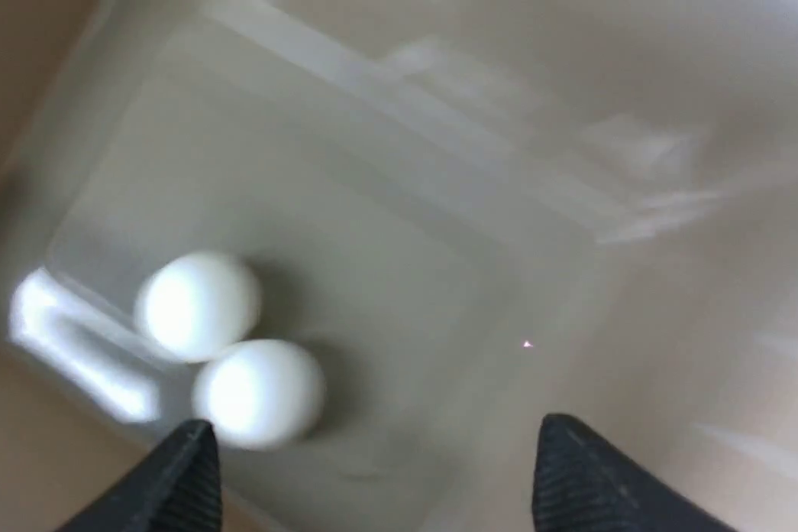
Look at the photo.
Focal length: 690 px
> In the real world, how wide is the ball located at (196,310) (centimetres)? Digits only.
4.3
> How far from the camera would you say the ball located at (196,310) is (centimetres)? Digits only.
24.1
